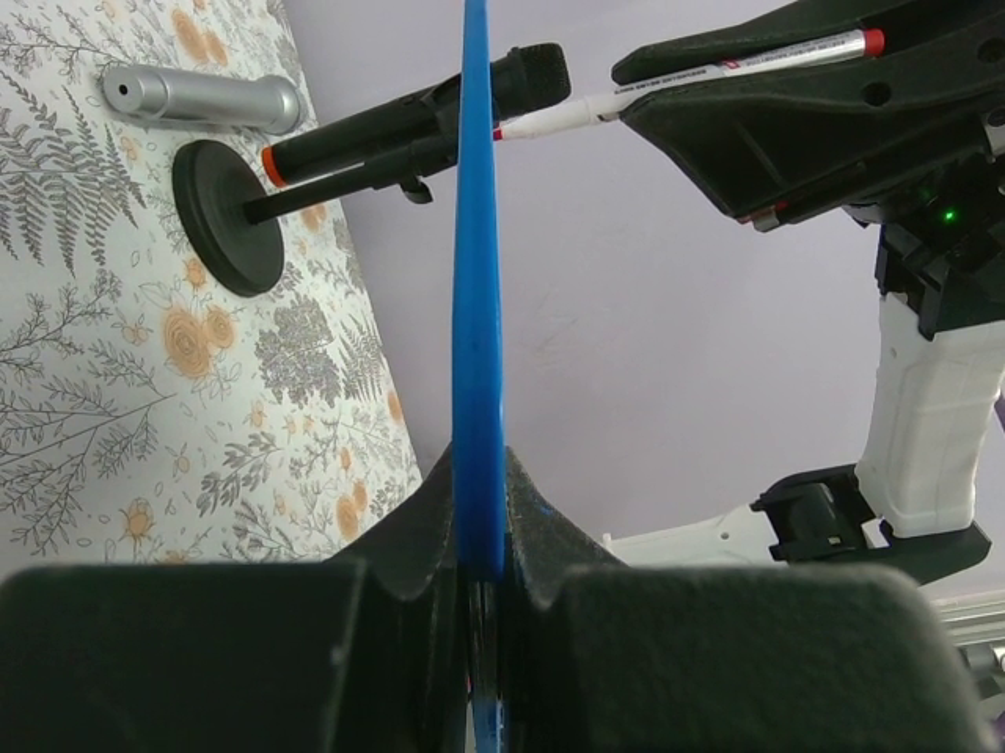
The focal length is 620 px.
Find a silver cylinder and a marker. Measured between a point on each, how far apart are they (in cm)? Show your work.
Silver cylinder: pixel (145, 93), depth: about 35.9 cm
Marker: pixel (602, 109), depth: about 20.1 cm
Offset across the image: about 25.3 cm
Depth offset = 35.9 - 20.1 = 15.8 cm
Distance = sqrt(offset across the image^2 + depth offset^2) = sqrt(25.3^2 + 15.8^2) = 29.8 cm
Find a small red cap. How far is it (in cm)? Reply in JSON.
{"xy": [873, 35], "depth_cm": 20.0}
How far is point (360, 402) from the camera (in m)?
0.63
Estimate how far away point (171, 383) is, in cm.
35.3
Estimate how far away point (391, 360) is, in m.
0.79
